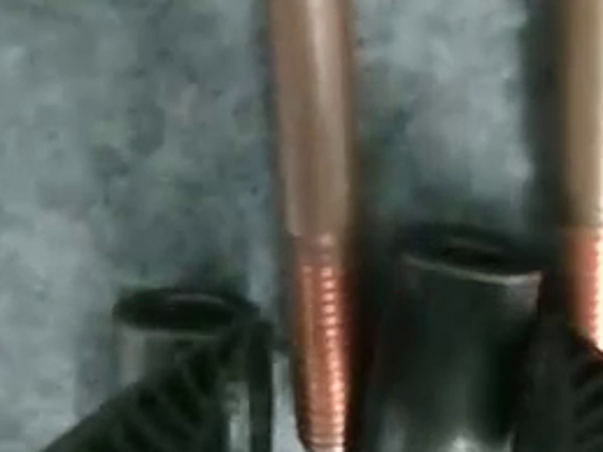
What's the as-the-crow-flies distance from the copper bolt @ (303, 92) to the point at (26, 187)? About 42mm apart.
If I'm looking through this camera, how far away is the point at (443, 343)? 115mm.
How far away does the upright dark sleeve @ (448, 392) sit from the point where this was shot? Depth: 116mm.
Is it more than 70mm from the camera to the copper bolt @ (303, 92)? Yes.
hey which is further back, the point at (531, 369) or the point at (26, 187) The farther one is the point at (26, 187).
